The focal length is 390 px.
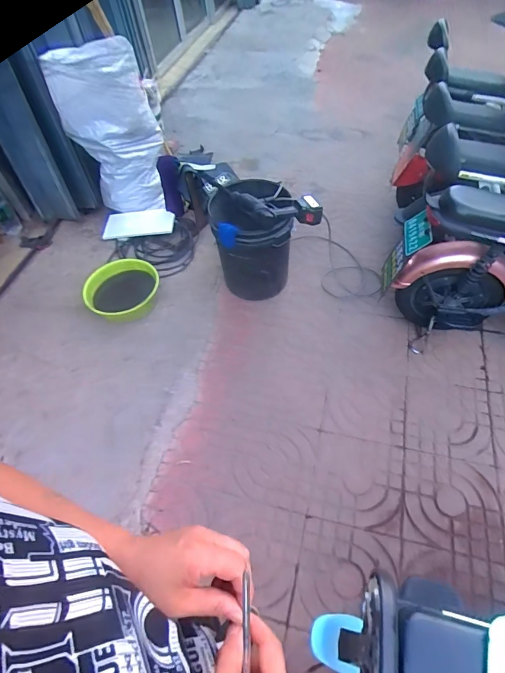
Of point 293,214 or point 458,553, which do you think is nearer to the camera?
point 458,553

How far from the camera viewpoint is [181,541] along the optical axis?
353 millimetres

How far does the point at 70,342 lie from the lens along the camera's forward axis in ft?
5.497

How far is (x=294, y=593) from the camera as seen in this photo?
1132 millimetres

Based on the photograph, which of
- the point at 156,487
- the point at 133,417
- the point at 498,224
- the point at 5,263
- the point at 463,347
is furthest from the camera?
the point at 5,263

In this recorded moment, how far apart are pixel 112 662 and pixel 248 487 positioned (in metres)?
1.125

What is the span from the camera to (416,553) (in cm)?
119.3

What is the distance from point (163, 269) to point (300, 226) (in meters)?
0.735

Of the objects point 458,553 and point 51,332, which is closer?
point 458,553

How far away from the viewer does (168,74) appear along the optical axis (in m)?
2.250

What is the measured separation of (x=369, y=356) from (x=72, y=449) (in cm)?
121.5

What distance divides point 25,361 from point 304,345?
3.859 feet

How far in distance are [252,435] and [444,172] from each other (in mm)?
1070

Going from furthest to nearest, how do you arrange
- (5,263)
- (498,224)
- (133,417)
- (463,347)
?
(5,263) > (463,347) > (133,417) > (498,224)

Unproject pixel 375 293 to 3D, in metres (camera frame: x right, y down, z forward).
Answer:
(0.569, -0.199, 1.792)

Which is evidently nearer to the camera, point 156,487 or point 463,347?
point 156,487

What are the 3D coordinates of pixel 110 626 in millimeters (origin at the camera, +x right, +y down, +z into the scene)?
(-99, 203, 271)

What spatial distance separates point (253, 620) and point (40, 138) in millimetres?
1978

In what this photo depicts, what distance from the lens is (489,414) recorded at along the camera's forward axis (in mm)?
1442

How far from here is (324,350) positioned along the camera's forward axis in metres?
1.649

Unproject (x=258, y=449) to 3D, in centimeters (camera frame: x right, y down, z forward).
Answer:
(2.0, 40.9, 140.2)

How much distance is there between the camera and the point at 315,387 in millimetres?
1541

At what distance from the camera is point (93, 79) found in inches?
55.03
